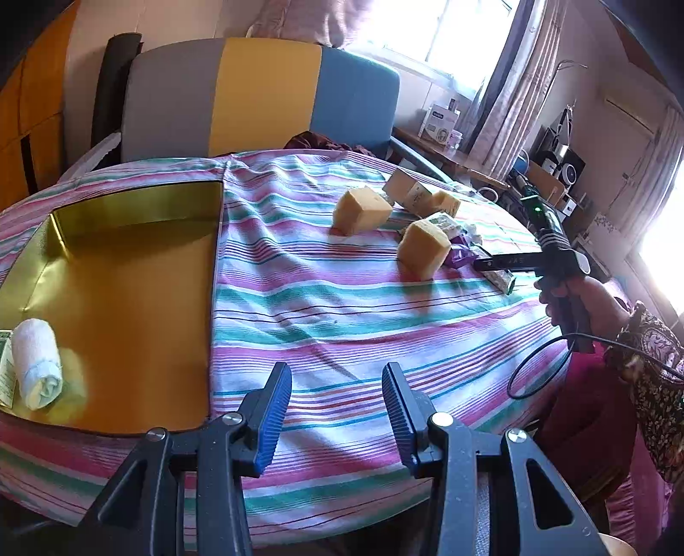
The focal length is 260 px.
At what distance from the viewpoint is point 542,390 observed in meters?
0.255

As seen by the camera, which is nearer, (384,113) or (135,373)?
(135,373)

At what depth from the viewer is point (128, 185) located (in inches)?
12.55

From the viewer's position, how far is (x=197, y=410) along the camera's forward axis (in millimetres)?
158

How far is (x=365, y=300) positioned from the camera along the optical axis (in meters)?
0.268

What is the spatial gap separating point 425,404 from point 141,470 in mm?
99

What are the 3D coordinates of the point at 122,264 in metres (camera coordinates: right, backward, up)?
(-0.236, -0.219, 0.038)

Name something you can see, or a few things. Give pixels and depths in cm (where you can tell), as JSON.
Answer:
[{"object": "cable", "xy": [603, 340]}, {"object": "rolled white towel", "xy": [36, 363]}, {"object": "small green box", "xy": [4, 376]}, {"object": "gold tray", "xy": [128, 273], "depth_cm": 21.4}]

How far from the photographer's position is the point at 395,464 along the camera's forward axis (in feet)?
0.539

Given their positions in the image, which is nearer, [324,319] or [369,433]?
[369,433]

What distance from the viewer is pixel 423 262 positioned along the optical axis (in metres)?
0.305

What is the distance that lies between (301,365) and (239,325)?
63 millimetres

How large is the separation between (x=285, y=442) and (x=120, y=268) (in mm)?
246

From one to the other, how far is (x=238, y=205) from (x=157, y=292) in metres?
0.164

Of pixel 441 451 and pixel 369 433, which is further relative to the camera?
pixel 369 433

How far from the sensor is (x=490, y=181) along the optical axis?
1075 millimetres

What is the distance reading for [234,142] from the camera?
80.2 cm

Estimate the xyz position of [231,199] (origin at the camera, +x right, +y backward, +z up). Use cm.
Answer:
(-14.3, -32.2, 13.5)
